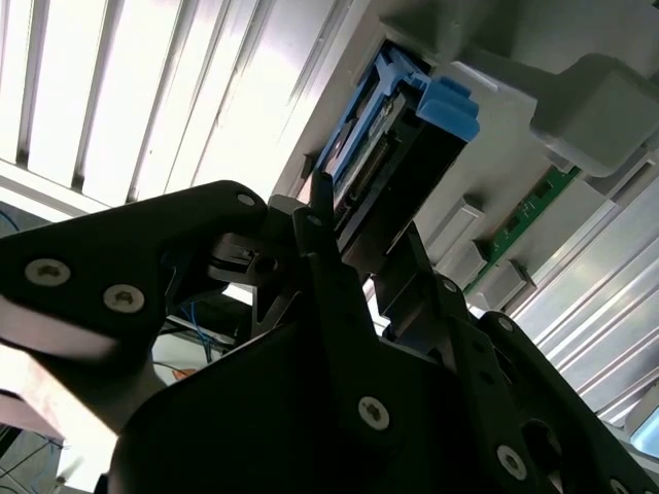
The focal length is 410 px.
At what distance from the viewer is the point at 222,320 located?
1351mm

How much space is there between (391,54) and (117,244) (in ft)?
0.53

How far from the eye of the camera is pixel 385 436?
0.204 feet

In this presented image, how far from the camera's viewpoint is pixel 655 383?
37.8cm

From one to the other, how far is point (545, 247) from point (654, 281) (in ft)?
0.34

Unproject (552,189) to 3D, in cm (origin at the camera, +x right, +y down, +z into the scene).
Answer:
(14.2, -3.5, 25.7)

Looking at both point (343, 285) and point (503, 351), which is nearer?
point (343, 285)

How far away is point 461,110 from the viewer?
0.10 m

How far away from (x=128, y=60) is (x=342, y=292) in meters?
0.24

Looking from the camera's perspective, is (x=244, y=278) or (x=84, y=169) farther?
(x=84, y=169)

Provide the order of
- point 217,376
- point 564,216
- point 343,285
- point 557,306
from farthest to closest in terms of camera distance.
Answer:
point 557,306
point 564,216
point 343,285
point 217,376

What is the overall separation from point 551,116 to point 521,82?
3.0 cm

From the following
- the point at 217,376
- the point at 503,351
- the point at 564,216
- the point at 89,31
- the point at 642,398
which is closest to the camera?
the point at 217,376

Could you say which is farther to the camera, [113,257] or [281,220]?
[281,220]

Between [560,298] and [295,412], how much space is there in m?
0.33

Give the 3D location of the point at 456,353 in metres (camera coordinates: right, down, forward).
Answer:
(0.028, 0.024, 0.090)

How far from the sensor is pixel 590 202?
282mm

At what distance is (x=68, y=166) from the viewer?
0.961ft

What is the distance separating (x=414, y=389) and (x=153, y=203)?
0.226ft

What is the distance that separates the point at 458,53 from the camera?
23.7cm

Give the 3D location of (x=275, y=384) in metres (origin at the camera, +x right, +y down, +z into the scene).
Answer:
(-0.009, 0.024, 0.071)

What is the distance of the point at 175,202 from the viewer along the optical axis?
3.75 inches

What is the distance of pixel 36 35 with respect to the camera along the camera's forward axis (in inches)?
9.77
